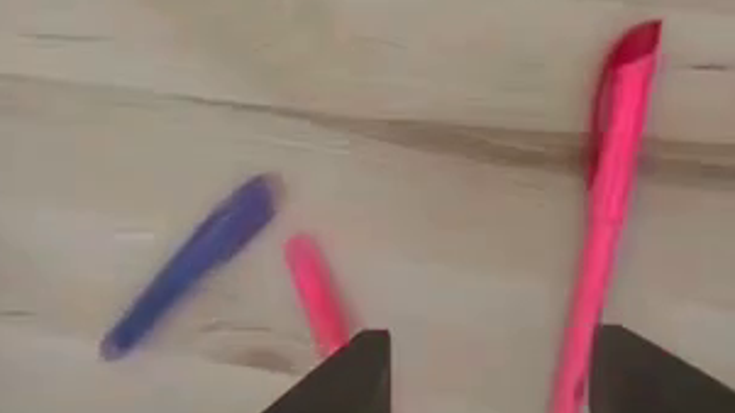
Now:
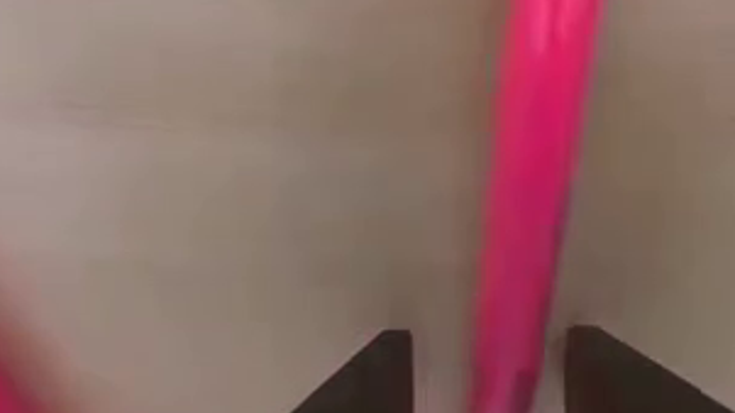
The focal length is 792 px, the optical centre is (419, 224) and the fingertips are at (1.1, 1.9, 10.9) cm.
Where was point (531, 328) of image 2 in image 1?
[584, 362]
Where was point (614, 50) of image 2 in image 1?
[623, 257]
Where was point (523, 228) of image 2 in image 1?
[585, 314]
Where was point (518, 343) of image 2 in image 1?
[579, 368]
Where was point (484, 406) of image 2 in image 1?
[560, 393]
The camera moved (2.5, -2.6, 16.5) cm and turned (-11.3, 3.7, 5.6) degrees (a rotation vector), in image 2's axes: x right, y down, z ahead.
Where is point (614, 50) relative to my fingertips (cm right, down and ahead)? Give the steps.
In image 1: (623, 257)
Lens distortion: small
Corrected for the turn = (623, 257) rotated by (11.3, -3.7, -5.6) degrees = (566, 83)
Shift in x = 566 − 614 = -48 px
Pixels from centre = 566 − 419 = 147 px
Depth = (focal length × move right − pixels from centre × move ahead) / shift = (792 × 2.5 − 147 × 16.5) / (-48) = (1980 − 2425.5) / (-48) = -445.5 / (-48) = 9.3 cm
Right of the camera = (x − centre x) × depth / focal length = (614 − 419) × 9.3 / 792 = 2.3 cm
Down from the camera = (y − centre y) × depth / focal length = (50 − 224) × 9.3 / 792 = -2.0 cm
Offset = (right, down, depth) − fingertips = (2.3, -2.0, 9.3) − (1.1, 1.9, 10.9) = (1.2, -3.9, -1.6) cm
Between the fingers? no
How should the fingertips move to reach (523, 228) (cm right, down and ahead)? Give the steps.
In image 1: (585, 314)
Lens distortion: small
Corrected for the turn = (585, 314) rotated by (11.3, -3.7, -5.6) degrees = (532, 143)
Shift in y = 143 − 228 = -85 px
Pixels from centre = 143 − 224 = -81 px
Depth = (focal length × move down − pixels from centre × move ahead) / shift = (792 × (-2.6) − (-81) × 16.5) / (-85) = (-2059.2 − (-1336.5)) / (-85) = -722.7 / (-85) = 8.5 cm
Right of the camera = (x − centre x) × depth / focal length = (523 − 419) × 8.5 / 792 = 1.1 cm
Down from the camera = (y − centre y) × depth / focal length = (228 − 224) × 8.5 / 792 = 0.0 cm
Offset = (right, down, depth) − fingertips = (1.1, 0.0, 8.5) − (1.1, 1.9, 10.9) = (0.0, -1.9, -2.4) cm
Between the fingers? no
